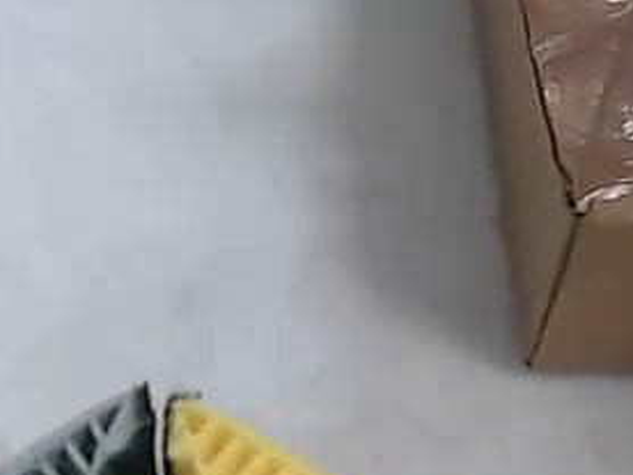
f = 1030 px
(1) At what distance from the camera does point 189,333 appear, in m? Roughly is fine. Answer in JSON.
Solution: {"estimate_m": 0.22}
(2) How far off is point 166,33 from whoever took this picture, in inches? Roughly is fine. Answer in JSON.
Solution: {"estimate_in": 11}
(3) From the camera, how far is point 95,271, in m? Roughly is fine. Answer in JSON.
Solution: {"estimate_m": 0.23}
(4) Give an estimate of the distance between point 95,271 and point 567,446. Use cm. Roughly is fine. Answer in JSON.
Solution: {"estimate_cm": 10}
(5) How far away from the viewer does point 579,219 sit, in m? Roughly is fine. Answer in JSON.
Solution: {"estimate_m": 0.17}
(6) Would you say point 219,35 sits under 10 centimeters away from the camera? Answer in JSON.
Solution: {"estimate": false}
